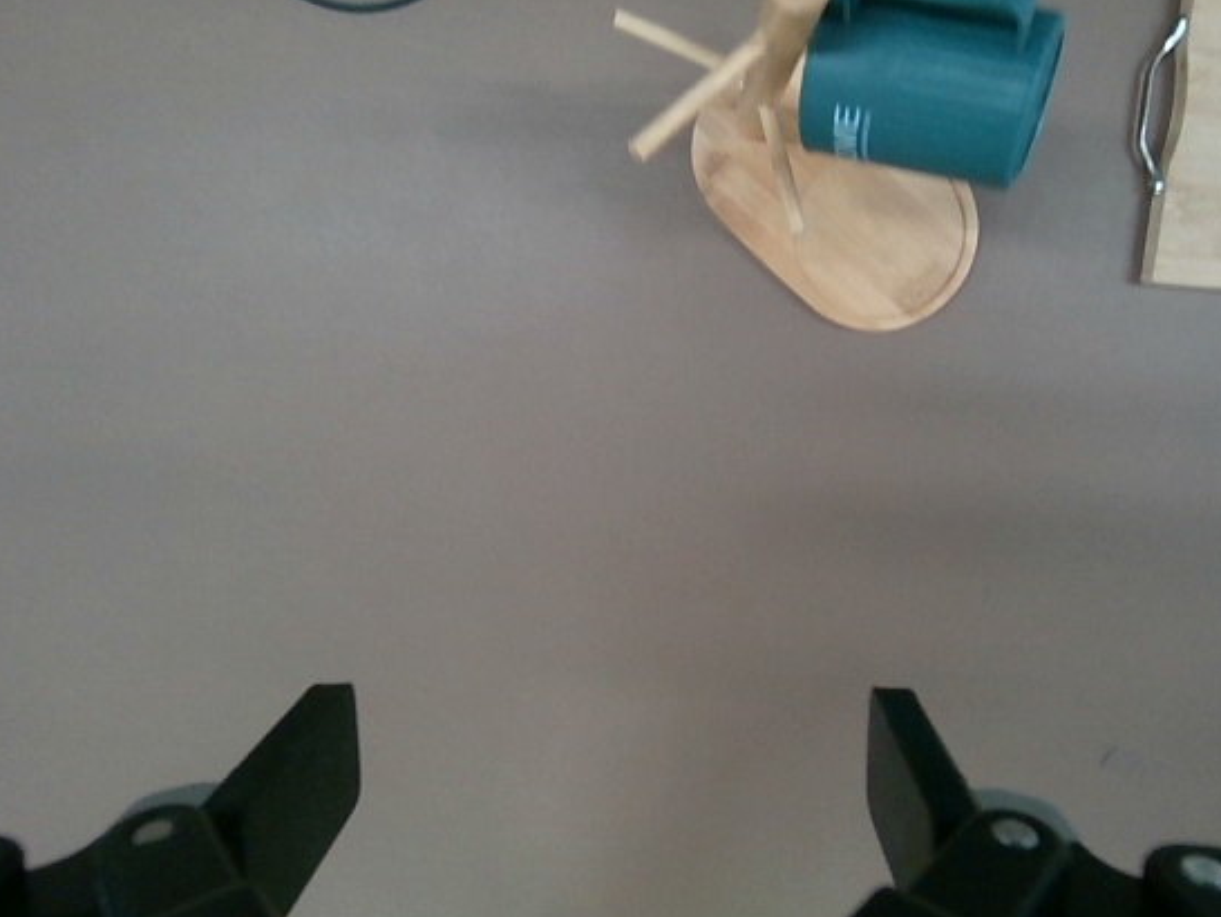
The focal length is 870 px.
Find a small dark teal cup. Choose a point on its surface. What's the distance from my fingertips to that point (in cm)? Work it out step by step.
Where the fingertips would meet: pixel (612, 740), depth ≈ 16.4 cm
Small dark teal cup: pixel (931, 65), depth ≈ 36.1 cm
Forward = object depth − fingertip depth = 36.1 − 16.4 = 19.7 cm
Right of the fingertips ≈ 12.1 cm
Down from the fingertips ≈ -20.7 cm
Distance = √(forward² + right² + down²) = √(19.7² + 12.1² + (-20.7)²) = 31.0 cm
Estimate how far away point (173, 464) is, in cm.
65.5
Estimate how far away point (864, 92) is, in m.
0.375
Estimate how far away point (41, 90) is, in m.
0.620
